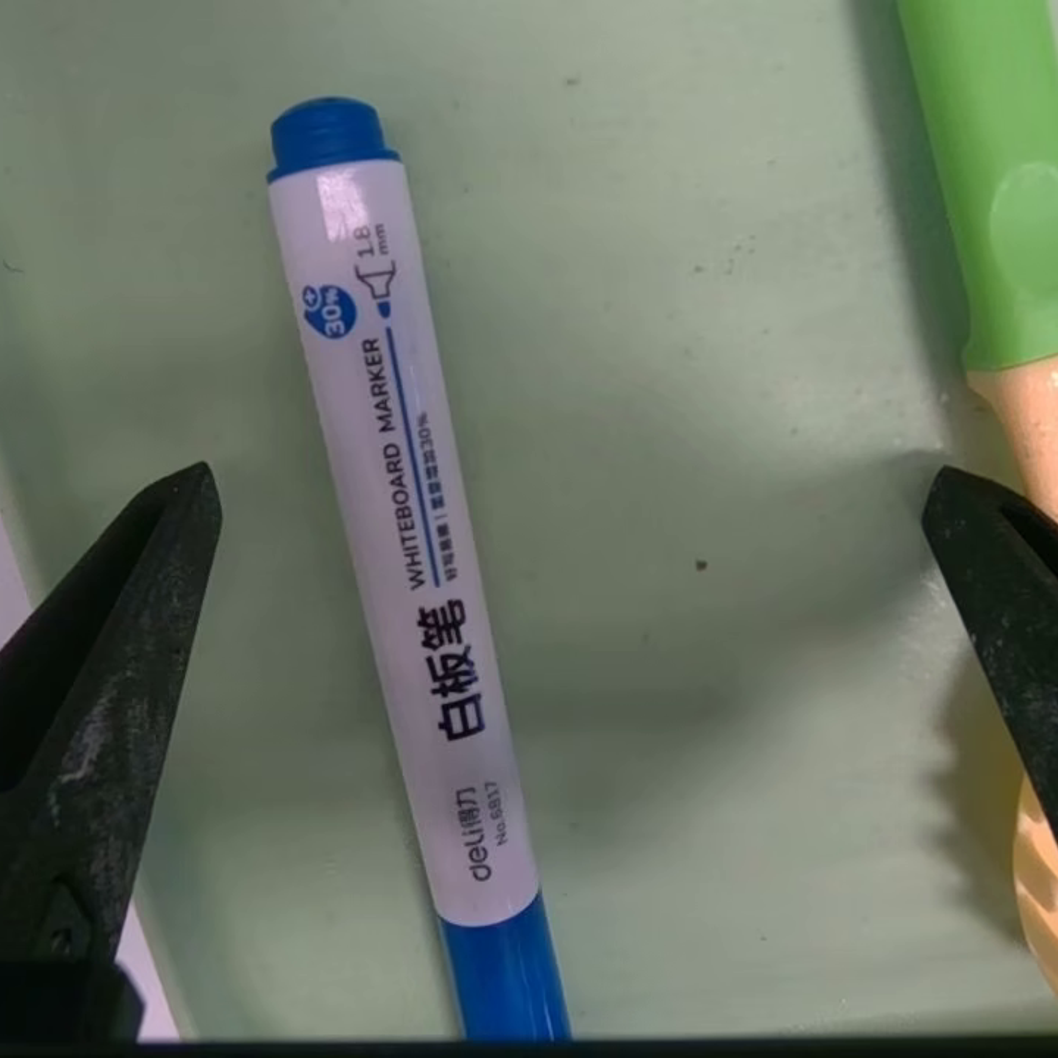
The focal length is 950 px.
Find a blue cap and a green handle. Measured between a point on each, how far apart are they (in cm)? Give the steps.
Blue cap: at (324, 134), depth ≈ 10.5 cm
Green handle: at (983, 53), depth ≈ 9.9 cm
Gap across the image ≈ 7.1 cm
Depth gap = 10.5 - 9.9 = 0.6 cm
Distance = √(gap across the image² + depth gap²) = √(7.1² + 0.6²) = 7.1 cm
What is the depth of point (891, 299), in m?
0.117
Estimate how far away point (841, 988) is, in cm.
14.5
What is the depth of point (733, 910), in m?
0.143
